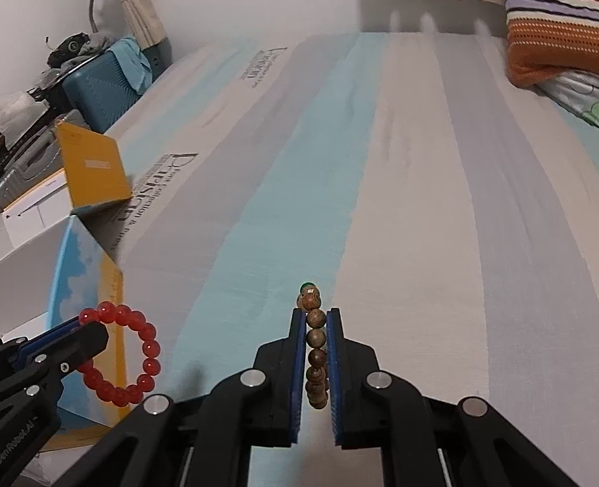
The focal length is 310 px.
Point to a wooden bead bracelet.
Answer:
[317,348]

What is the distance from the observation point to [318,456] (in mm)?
206

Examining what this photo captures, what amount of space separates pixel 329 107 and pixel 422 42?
491mm

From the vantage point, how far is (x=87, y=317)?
0.482ft

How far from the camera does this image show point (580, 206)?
0.302 metres

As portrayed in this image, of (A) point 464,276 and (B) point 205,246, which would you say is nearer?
(A) point 464,276

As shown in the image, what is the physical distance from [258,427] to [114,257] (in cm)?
44.0

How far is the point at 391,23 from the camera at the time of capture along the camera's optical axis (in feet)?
2.800

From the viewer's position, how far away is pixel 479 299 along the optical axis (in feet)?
0.852

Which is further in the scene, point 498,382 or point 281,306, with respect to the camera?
point 281,306

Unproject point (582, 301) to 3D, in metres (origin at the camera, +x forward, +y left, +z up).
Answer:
(0.221, -0.299, -0.062)

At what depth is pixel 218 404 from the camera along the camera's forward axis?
6.4 cm

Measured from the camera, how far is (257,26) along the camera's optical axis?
0.960 metres

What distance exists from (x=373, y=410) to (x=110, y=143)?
1.876 ft

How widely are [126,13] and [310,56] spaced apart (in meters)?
0.807

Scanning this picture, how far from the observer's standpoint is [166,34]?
1021mm

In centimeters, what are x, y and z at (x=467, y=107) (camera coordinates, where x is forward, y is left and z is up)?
(51.8, -33.8, 28.0)
